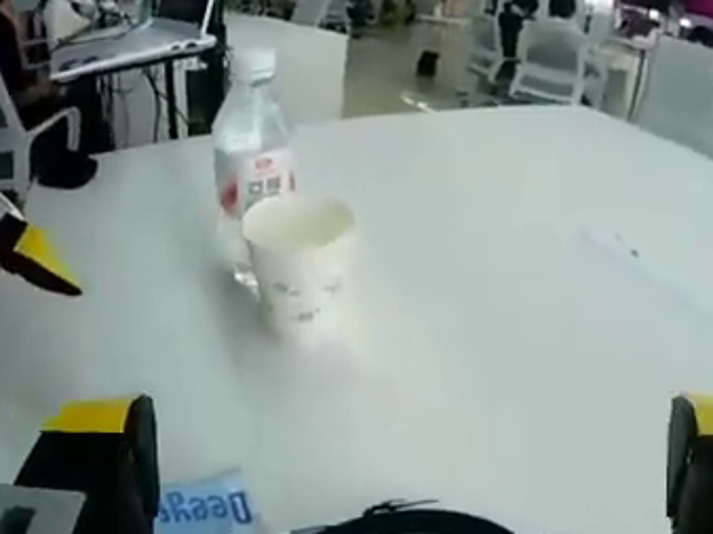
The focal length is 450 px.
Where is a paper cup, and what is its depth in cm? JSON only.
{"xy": [300, 237], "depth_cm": 25.8}
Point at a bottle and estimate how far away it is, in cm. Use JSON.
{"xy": [252, 159], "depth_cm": 28.6}
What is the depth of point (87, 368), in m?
0.23
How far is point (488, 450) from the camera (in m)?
0.22
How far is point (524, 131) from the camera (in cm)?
80.1
